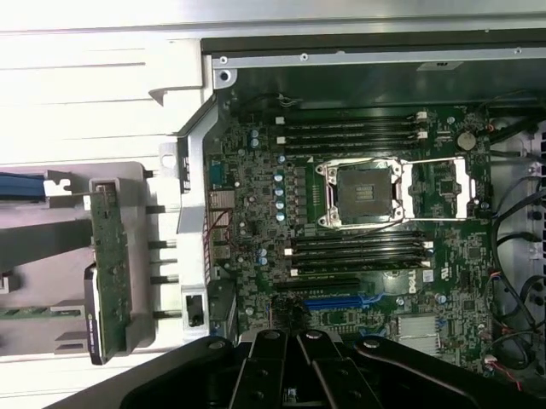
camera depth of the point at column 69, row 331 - 0.367 metres
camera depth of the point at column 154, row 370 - 0.087 metres
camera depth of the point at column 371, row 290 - 0.363 metres
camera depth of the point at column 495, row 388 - 0.079 metres
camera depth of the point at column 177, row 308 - 0.376 metres
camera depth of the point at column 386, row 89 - 0.292 metres
